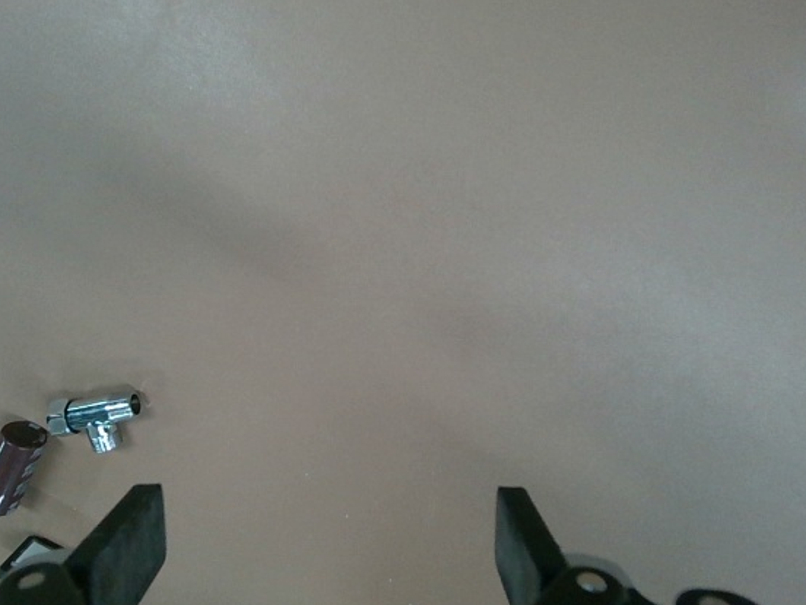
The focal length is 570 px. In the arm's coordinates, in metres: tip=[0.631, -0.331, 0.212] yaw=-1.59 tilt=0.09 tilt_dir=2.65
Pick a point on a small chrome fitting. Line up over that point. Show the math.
Small chrome fitting: pixel (97, 420)
Going straight down, the gripper lands at: (362, 344)
Offset right in the picture: about -0.179 m
Offset up in the picture: about -0.047 m
Picture right, in the arm's axes = (cos(yaw), sin(yaw)) = (cos(-1.59), sin(-1.59)) = (-0.019, -1.000)
Picture up, in the arm's axes = (-sin(yaw), cos(yaw)) = (1.000, -0.019)
Move = offset right * picture right + offset up * picture up = -0.179 * (-0.019, -1.000) + (-0.047) * (1.000, -0.019) = (-0.044, 0.180) m
Goal = tip + move = (0.631, -0.331) + (-0.044, 0.180) = (0.587, -0.151) m
Distance to move = sqrt((-0.044)^2 + 0.180^2) = 0.185 m
Lined up before moving (within 0.02 m)? 0.185 >= 0.02, so no
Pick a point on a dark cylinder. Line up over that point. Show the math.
Dark cylinder: pixel (10, 466)
Going straight down, the gripper lands at: (362, 344)
Offset right in the picture: about -0.242 m
Offset up in the picture: about -0.080 m
Picture right, in the arm's axes = (cos(yaw), sin(yaw)) = (cos(-1.59), sin(-1.59)) = (-0.019, -1.000)
Picture up, in the arm's axes = (-sin(yaw), cos(yaw)) = (1.000, -0.019)
Move = offset right * picture right + offset up * picture up = -0.242 * (-0.019, -1.000) + (-0.080) * (1.000, -0.019) = (-0.075, 0.244) m
Goal = tip + move = (0.631, -0.331) + (-0.075, 0.244) = (0.556, -0.087) m
Distance to move = sqrt((-0.075)^2 + 0.244^2) = 0.255 m
Lined up before moving (within 0.02 m)? 0.255 >= 0.02, so no
